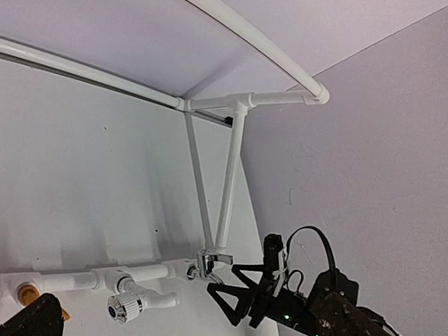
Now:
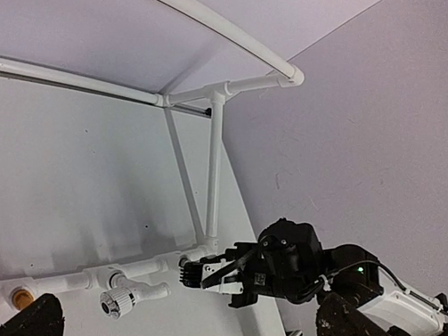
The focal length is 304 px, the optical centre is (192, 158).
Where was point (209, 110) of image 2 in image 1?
[230, 119]
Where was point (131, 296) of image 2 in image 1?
[139, 302]
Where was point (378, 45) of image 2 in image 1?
[403, 71]
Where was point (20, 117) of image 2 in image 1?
[40, 108]
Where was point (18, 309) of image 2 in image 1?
[23, 305]
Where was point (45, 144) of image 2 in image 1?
[64, 138]
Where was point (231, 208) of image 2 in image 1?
[241, 220]
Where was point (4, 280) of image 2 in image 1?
[11, 273]
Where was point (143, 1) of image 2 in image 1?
[177, 4]
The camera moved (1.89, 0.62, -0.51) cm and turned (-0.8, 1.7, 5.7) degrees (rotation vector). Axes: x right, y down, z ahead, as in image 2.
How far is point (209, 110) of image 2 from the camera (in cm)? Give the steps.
Same point in image 1: (230, 119)
Lens distortion: small
With the camera's turn undone = (230, 119) rotated by (0.8, -1.7, -5.7) degrees = (217, 112)
Shift in x = 217 - 209 = 8 px, too small to triangulate
Estimated depth ≈ 96.6 cm
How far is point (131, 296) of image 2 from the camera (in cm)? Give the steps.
Same point in image 1: (139, 302)
Lens distortion: too large to triangulate
Estimated depth ≈ 35.6 cm
